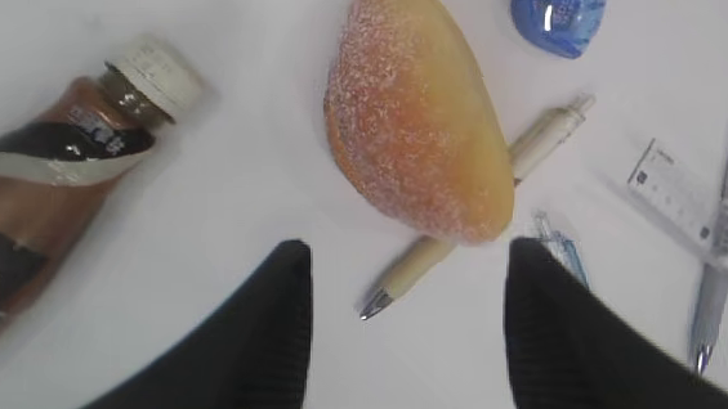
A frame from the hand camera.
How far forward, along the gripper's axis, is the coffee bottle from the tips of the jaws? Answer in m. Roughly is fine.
0.09 m.
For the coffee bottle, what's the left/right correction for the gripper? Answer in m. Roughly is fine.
0.11 m left.
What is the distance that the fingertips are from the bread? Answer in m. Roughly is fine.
0.11 m.
